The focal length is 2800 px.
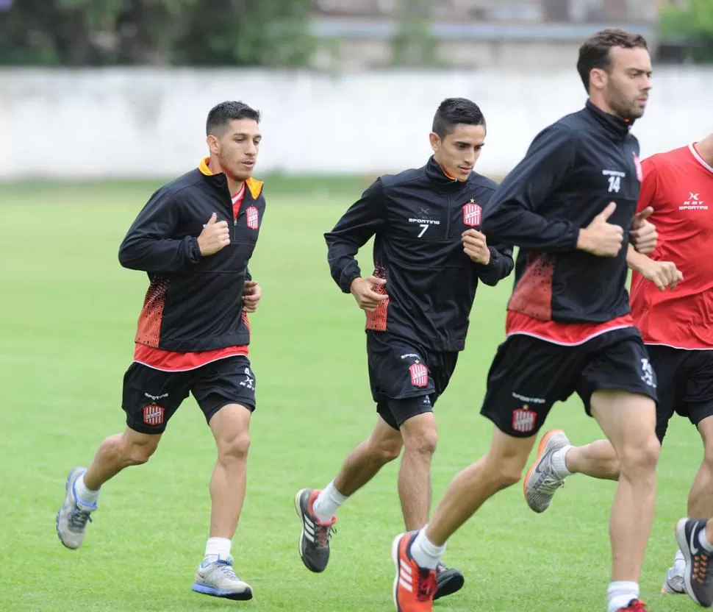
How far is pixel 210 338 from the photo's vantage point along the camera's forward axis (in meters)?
13.8

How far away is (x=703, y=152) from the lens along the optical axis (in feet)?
45.0

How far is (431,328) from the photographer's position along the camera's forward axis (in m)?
14.0

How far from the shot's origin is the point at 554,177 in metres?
11.3

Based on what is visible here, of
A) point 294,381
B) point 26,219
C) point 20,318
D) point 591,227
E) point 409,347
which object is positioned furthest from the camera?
point 26,219

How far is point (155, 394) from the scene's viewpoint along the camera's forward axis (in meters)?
14.1

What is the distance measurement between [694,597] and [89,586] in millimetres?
2861

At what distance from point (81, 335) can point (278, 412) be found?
903 cm

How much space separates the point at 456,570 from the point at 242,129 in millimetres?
2639

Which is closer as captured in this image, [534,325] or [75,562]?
[534,325]

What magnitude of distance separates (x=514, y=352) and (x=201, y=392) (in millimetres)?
2689

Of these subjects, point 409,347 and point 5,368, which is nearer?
point 409,347

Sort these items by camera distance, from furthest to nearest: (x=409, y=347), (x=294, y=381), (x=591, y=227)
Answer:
(x=294, y=381), (x=409, y=347), (x=591, y=227)

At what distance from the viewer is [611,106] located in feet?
37.7

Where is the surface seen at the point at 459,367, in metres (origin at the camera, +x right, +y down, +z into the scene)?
(1.00, 0.60, 27.42)

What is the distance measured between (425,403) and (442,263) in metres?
0.84

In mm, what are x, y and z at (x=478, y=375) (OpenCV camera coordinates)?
(1164, 661, 26656)

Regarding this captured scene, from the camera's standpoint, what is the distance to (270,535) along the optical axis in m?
15.4

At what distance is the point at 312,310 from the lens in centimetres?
3603

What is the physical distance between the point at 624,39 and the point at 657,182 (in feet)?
7.48

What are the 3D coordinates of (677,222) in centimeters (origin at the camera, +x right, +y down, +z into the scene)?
(156, -41, 1366)

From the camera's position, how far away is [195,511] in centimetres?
1634

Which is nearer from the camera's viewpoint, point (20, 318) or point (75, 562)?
point (75, 562)
